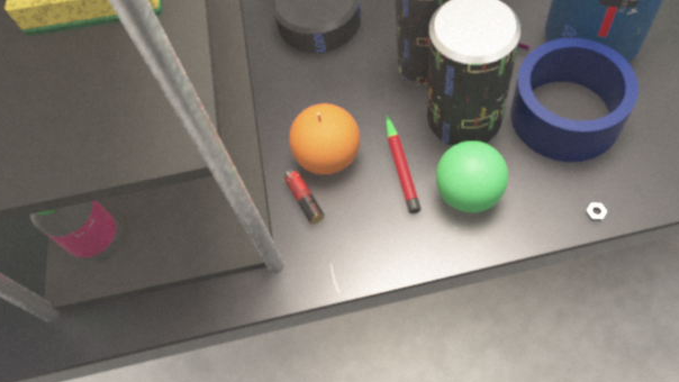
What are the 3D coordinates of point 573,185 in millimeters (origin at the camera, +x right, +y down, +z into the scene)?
(195, -4, 506)

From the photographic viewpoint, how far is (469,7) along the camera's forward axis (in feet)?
1.48

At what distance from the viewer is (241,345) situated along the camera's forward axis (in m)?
1.12

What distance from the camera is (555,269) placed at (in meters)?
1.12

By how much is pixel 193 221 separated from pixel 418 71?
0.772 feet

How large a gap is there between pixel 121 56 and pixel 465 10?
0.24m

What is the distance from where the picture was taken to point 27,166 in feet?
1.23

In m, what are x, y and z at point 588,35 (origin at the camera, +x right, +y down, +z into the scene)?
(0.213, -0.133, 0.517)

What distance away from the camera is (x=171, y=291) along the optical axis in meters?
0.50

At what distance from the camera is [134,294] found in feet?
1.65

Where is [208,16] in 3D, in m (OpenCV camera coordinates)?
(-0.090, -0.121, 0.426)

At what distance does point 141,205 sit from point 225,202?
0.07 metres

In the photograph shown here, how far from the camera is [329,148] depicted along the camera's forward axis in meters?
0.49

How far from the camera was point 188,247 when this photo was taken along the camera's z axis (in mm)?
508

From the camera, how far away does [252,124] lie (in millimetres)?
559
